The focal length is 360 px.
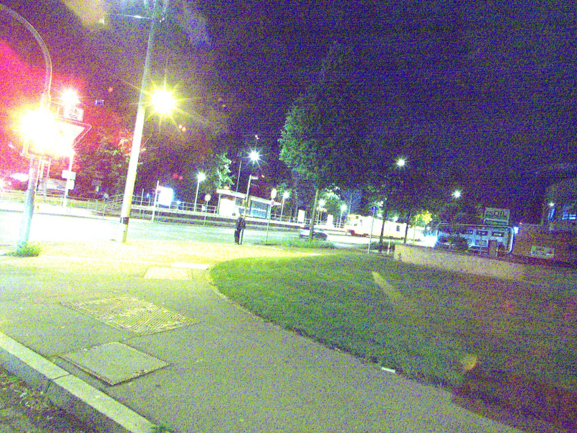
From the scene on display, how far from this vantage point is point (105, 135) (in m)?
47.0

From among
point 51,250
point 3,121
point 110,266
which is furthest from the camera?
point 3,121

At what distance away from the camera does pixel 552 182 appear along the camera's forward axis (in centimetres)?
5405

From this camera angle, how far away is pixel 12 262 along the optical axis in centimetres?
776

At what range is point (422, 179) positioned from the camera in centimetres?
3577

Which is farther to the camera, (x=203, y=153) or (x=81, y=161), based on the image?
(x=203, y=153)

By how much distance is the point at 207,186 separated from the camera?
57808 mm

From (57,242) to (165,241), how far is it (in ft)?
15.3

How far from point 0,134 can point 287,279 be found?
169 feet

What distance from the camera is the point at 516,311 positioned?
5238 mm

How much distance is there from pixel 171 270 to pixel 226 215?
130ft

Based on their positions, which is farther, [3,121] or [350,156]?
[3,121]

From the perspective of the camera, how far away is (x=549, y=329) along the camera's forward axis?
472cm

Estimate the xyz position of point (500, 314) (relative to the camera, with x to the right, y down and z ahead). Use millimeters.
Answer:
(3160, 1407, 5131)

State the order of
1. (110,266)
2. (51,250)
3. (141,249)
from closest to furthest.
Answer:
(110,266)
(51,250)
(141,249)

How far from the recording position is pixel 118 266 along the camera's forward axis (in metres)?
8.35

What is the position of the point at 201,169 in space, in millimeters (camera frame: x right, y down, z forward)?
(-13343, -6939, 55836)

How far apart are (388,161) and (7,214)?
1209 inches

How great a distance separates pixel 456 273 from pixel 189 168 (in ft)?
170

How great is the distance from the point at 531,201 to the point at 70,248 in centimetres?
6434

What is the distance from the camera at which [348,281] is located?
666 cm

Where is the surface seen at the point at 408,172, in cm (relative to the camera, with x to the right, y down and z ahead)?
(1180, -420, 3469)

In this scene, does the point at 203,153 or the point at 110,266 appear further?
the point at 203,153
